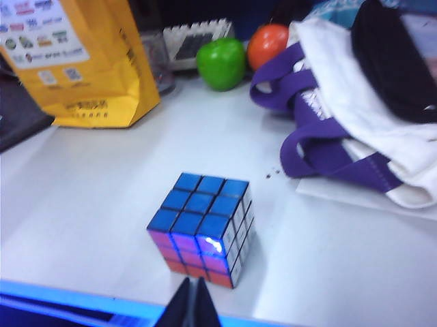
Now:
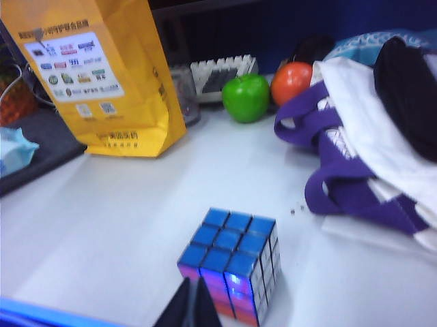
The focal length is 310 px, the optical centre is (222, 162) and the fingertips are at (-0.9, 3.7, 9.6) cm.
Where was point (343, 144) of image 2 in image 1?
[319, 105]
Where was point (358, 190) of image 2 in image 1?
[332, 151]
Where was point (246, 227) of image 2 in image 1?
[218, 189]
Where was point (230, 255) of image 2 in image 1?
[202, 217]
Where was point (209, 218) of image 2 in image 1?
[181, 182]
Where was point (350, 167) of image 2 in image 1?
[325, 127]
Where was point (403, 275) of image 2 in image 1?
[375, 231]
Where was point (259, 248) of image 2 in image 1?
[231, 209]
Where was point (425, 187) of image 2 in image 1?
[399, 144]
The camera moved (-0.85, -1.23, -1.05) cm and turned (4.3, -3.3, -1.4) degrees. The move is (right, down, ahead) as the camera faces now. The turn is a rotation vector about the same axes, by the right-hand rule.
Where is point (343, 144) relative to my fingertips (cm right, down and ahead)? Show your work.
Match in image 1: (319, 105)
Lens distortion: small, but the parallax is too slight for a reliable depth
Depth by eye ≈ 32.2 cm
Right of the camera = (x - centre x) · depth / focal length = (343 - 222) · 32.2 / 310 = 12.6 cm
Down from the camera = (y - centre y) · depth / focal length = (144 - 162) · 32.2 / 310 = -1.9 cm
From the fingertips = (right, down, depth) - fingertips = (12.6, -1.9, 32.2) - (-0.9, 3.7, 9.6) = (13.5, -5.6, 22.6) cm
Would closing now pinch that exact spot? no
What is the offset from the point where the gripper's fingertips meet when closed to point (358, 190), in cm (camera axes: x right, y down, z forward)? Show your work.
Match in image 1: (332, 151)
Lens distortion: small
With the camera's turn undone = (332, 151) rotated by (-4.3, 3.3, 1.4) degrees = (353, 177)
Disparity in y = 177 - 190 = -13 px
Pixels from centre = 177 - 162 = 15 px
Depth = (focal length · move down - pixels from centre · move ahead) / disparity = (310 · (-1.23) - 15 · (-1.05)) / (-13) = (-381.3 - (-15.75)) / (-13) = -365.55 / (-13) = 28.1 cm
Right of the camera = (x - centre x) · depth / focal length = (358 - 222) · 28.1 / 310 = 12.3 cm
Down from the camera = (y - centre y) · depth / focal length = (190 - 162) · 28.1 / 310 = 2.5 cm
From the fingertips = (right, down, depth) - fingertips = (12.3, 2.5, 28.1) - (-0.9, 3.7, 9.6) = (13.2, -1.2, 18.5) cm
Would closing now pinch that exact spot? no
